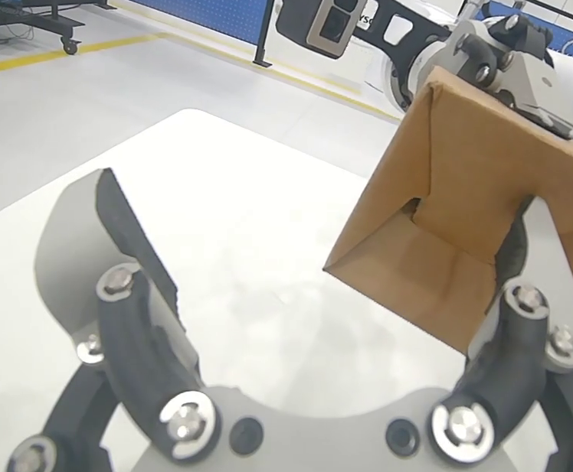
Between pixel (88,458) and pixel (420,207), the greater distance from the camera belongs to pixel (420,207).
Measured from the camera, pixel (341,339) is 0.390 meters away.
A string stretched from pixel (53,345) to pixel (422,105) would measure 0.325 meters.
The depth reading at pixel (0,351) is 0.295 meters.
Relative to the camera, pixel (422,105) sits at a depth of 0.106 meters.
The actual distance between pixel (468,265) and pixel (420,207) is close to 0.031 meters.
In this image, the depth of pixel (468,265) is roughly 0.140 meters.
